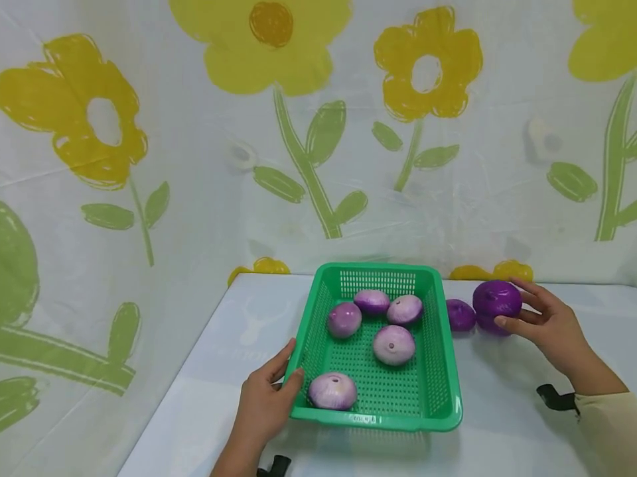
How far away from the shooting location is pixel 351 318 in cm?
62.0

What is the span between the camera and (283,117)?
23.81 inches

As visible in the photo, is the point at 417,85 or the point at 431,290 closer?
the point at 417,85

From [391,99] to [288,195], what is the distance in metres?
0.305

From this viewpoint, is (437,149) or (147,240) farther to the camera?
(437,149)

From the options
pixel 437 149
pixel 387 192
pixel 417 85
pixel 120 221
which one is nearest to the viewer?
pixel 120 221

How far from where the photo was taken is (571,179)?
1.859ft

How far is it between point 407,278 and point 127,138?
0.561 m

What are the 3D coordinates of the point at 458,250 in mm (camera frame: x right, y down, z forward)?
(330, 31, 704)

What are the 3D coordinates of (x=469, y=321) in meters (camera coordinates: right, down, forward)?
(0.305, 0.187, 0.601)

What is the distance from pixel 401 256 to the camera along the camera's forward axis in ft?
2.429

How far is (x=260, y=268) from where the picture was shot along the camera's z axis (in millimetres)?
843

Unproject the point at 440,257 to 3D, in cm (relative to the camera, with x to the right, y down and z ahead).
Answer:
(29.9, 5.2, 73.1)

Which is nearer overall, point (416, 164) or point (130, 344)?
point (130, 344)

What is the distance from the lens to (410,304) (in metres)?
0.620

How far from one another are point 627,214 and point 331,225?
0.639m

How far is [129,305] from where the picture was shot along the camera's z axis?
50.0 cm

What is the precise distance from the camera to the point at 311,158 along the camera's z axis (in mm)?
643

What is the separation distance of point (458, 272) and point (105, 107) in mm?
738

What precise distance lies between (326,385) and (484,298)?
307 mm

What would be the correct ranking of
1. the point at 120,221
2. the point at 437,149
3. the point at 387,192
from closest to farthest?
1. the point at 120,221
2. the point at 437,149
3. the point at 387,192

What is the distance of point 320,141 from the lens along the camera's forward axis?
622 millimetres

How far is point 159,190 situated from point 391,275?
0.473 m
